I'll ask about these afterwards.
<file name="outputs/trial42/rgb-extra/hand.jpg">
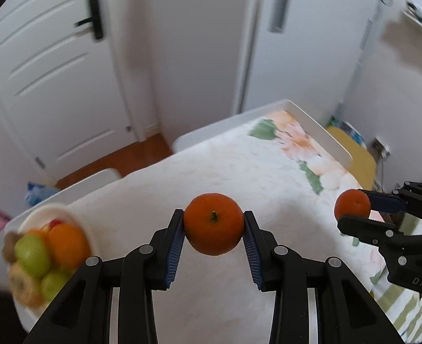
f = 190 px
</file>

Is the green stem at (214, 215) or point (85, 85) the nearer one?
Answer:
The green stem at (214, 215).
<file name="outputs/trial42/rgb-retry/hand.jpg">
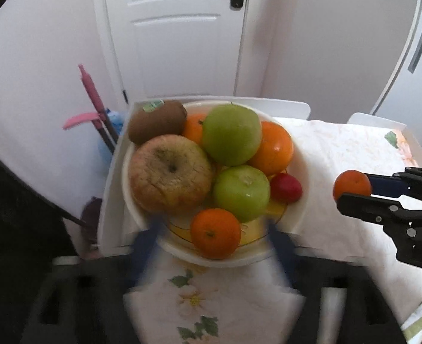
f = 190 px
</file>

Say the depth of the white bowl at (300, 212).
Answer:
159 millimeters.
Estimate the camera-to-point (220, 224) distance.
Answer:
123 millimeters.
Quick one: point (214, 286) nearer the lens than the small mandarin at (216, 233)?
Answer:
Nope.
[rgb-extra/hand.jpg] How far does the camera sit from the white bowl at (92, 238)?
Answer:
189 millimeters.
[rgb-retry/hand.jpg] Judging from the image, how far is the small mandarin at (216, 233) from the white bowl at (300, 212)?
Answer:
90 millimeters.
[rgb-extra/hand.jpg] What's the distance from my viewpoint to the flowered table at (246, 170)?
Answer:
298 millimeters.
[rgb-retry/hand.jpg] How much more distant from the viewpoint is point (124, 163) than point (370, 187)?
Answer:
62 millimeters.
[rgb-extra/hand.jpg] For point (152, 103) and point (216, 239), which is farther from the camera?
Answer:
Point (152, 103).
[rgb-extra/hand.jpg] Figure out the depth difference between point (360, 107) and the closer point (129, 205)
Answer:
690 millimeters.
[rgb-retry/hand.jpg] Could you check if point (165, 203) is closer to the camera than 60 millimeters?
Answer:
Nope.
